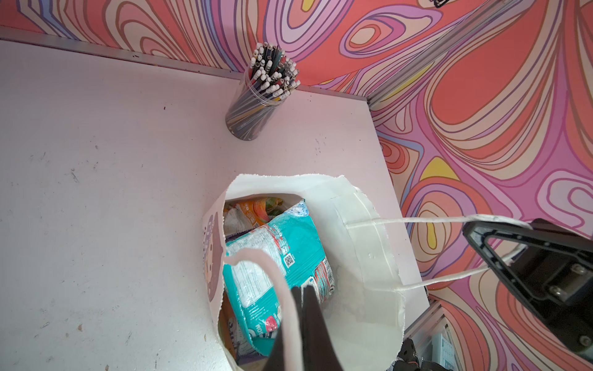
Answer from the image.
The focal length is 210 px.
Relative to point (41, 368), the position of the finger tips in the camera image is higher.
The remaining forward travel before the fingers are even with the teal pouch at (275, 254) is 116 millimeters.
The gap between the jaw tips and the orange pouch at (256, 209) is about 208 millimeters.
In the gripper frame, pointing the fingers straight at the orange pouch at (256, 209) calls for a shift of 56 millimeters to the left and 76 millimeters down.
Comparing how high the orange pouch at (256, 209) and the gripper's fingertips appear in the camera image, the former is higher.
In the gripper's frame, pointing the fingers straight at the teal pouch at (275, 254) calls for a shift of 25 millimeters to the left and 88 millimeters down.
